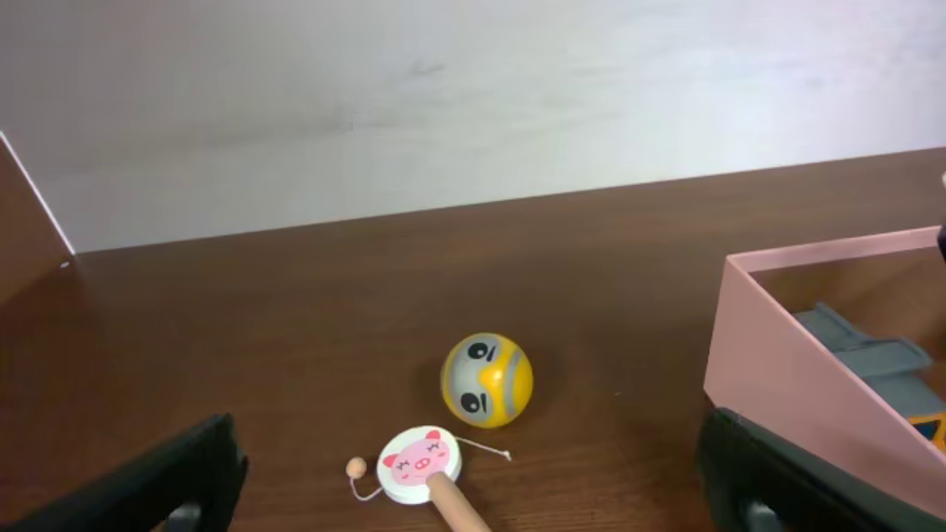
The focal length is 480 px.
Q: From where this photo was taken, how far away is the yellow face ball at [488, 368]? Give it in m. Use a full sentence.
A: From the lens, the yellow face ball at [488, 368] is about 0.281 m away.
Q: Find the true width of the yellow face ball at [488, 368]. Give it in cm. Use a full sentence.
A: The yellow face ball at [488, 368] measures 5.6 cm across.
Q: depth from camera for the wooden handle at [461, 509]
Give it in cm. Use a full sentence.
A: The camera sees the wooden handle at [461, 509] at a depth of 25.1 cm.
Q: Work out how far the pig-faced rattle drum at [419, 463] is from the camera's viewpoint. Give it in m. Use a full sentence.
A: From the lens, the pig-faced rattle drum at [419, 463] is about 0.281 m away.
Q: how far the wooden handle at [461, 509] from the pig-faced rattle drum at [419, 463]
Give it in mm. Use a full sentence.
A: The vector from the wooden handle at [461, 509] to the pig-faced rattle drum at [419, 463] has a length of 41 mm.
